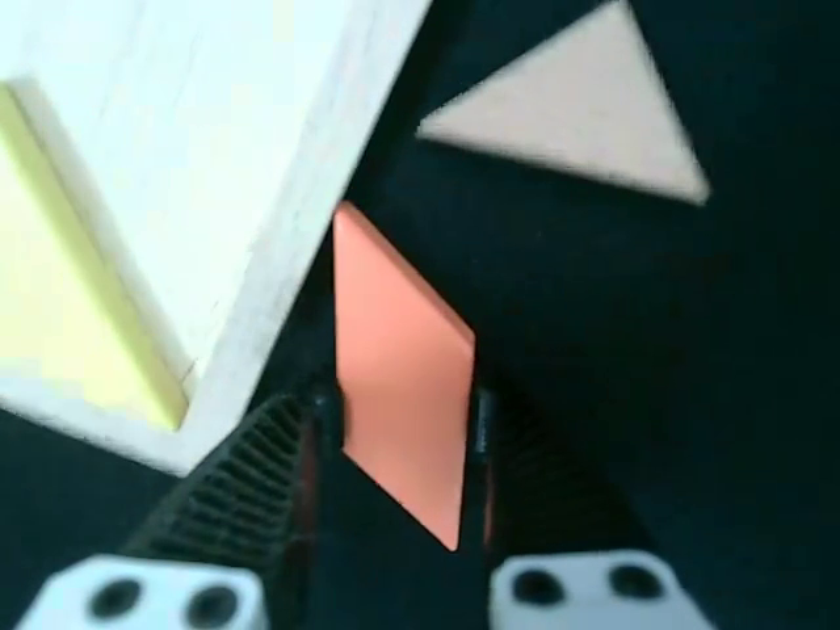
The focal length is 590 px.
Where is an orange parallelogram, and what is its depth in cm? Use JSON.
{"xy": [399, 379], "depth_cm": 11.3}
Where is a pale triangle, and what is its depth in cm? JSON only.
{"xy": [578, 113], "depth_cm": 10.0}
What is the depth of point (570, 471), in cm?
9.7
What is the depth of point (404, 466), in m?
0.12
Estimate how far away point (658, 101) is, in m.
0.10
